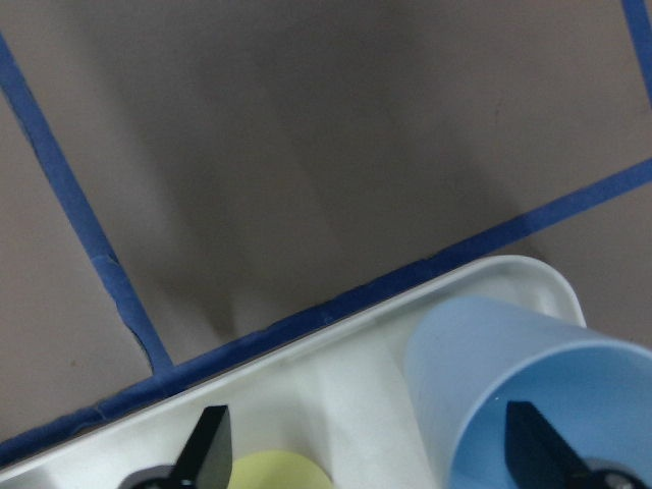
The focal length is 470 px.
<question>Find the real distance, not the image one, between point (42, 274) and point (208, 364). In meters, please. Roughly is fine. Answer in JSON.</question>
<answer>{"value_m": 0.07}</answer>
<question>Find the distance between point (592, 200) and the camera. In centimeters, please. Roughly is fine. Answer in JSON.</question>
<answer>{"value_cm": 21}</answer>
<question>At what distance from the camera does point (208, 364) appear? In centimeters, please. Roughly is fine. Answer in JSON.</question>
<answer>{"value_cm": 20}</answer>
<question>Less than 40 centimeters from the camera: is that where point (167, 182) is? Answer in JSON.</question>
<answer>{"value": true}</answer>
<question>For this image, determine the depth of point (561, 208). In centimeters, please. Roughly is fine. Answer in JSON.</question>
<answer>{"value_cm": 21}</answer>
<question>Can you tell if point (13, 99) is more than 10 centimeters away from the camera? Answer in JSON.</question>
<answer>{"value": true}</answer>
